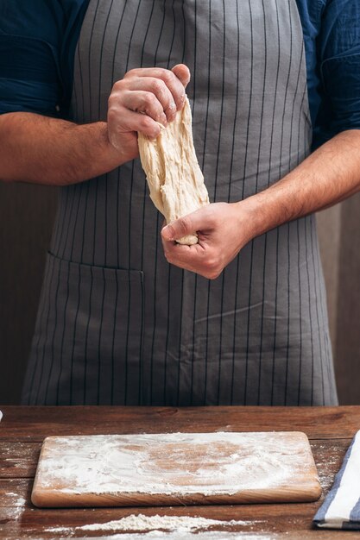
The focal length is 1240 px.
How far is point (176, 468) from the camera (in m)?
1.450
